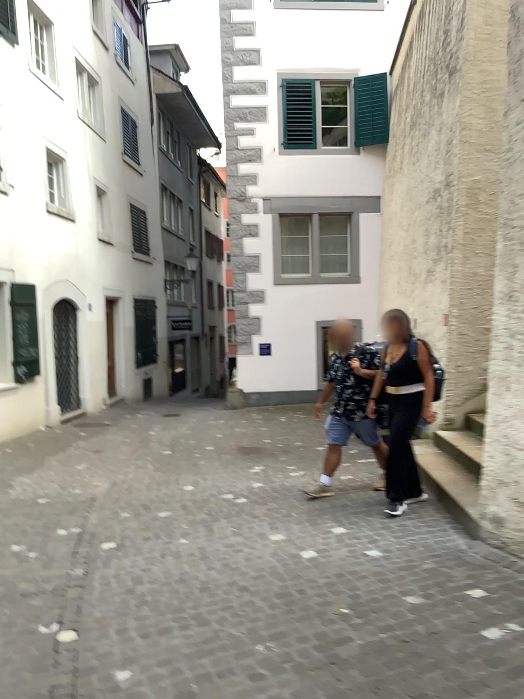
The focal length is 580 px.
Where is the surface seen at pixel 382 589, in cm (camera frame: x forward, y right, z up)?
(328, 68, -139)

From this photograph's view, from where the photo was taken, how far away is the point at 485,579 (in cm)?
327

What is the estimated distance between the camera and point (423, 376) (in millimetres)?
4672

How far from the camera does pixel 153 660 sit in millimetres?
2893

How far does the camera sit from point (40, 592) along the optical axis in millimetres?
3918

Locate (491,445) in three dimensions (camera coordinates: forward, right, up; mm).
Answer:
(3869, 1529, -685)

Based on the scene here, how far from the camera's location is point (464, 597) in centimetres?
306

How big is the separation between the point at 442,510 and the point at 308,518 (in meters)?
1.05

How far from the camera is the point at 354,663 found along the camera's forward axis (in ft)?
8.55

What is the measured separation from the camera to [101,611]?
11.6 ft

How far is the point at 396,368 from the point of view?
4.74 metres

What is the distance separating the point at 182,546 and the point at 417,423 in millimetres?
2092

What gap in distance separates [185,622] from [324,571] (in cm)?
93

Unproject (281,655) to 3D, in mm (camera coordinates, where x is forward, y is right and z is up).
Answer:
(2760, 96, -1483)

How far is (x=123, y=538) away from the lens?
4.93 m
